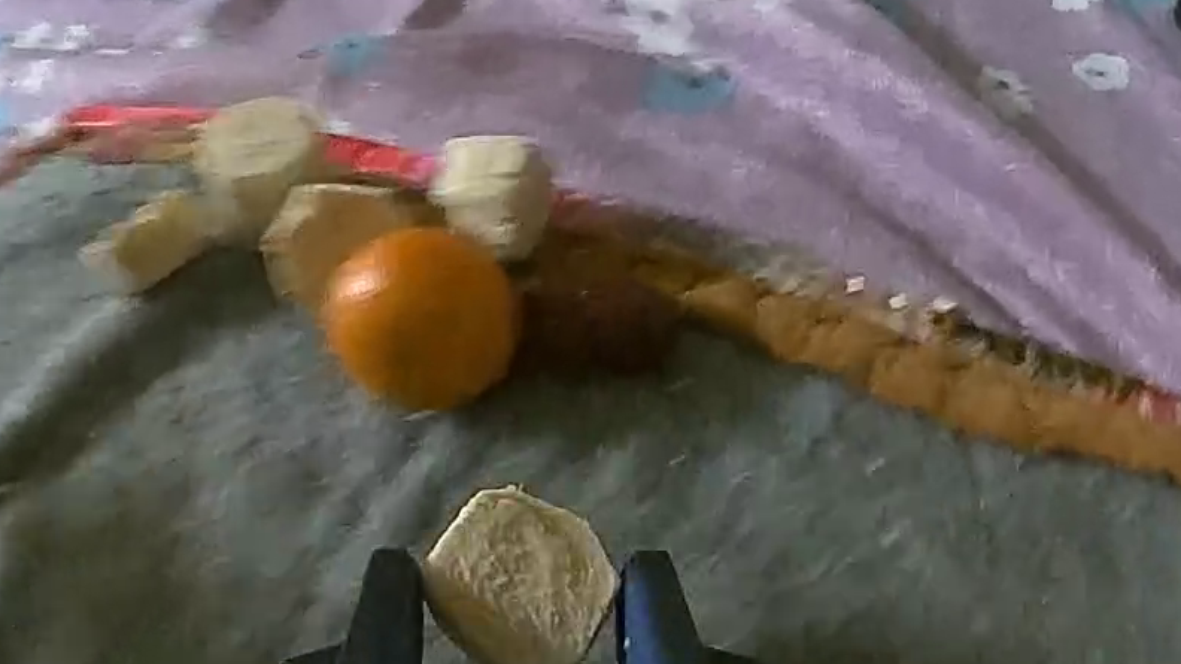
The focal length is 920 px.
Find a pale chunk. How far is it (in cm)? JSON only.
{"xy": [521, 611], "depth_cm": 11.3}
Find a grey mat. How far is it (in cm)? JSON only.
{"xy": [794, 484], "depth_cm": 15.2}
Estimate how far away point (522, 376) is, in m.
0.176
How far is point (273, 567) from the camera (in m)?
0.160
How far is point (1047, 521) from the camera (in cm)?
13.7
